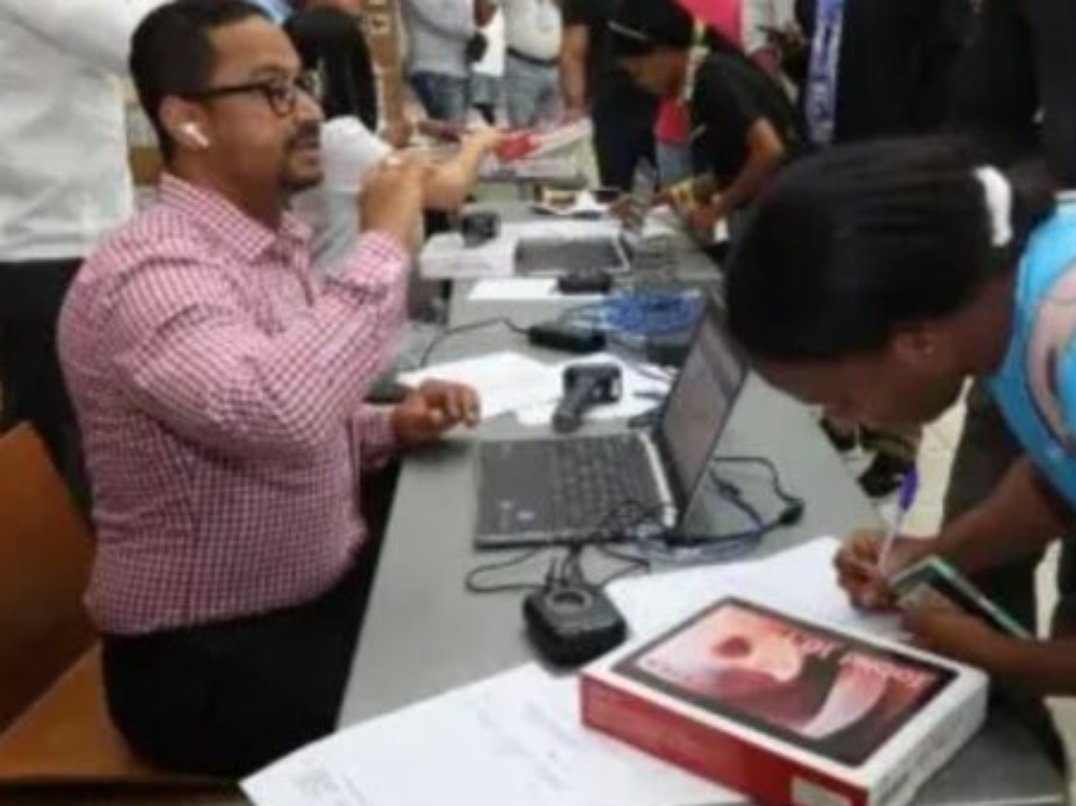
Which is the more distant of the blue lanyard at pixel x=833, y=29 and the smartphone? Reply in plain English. Comparing the blue lanyard at pixel x=833, y=29 with the smartphone, the object at greater depth is the blue lanyard.
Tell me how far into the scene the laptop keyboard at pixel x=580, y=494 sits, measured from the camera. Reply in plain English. The laptop keyboard at pixel x=580, y=494 sits 1.78 meters from the camera.
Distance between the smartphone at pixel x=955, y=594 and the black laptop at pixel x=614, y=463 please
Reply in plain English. Going straight from the smartphone at pixel x=955, y=594 to the black laptop at pixel x=614, y=463 covers 0.55 meters.
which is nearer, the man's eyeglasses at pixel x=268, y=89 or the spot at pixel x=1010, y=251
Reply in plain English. In the depth comparison of the man's eyeglasses at pixel x=268, y=89 and the spot at pixel x=1010, y=251, the closer one is the spot at pixel x=1010, y=251.
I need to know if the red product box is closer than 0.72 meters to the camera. No.
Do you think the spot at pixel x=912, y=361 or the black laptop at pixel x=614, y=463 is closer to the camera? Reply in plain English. The spot at pixel x=912, y=361 and the black laptop at pixel x=614, y=463 differ in depth, and the closer of them is the spot at pixel x=912, y=361.
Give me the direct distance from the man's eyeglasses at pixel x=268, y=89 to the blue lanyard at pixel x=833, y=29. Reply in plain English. The Euclidean distance from the man's eyeglasses at pixel x=268, y=89 to the blue lanyard at pixel x=833, y=29 measures 1.52 meters.
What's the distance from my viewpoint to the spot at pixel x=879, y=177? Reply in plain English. The range from the camera to the spot at pixel x=879, y=177 is 1.19 meters.
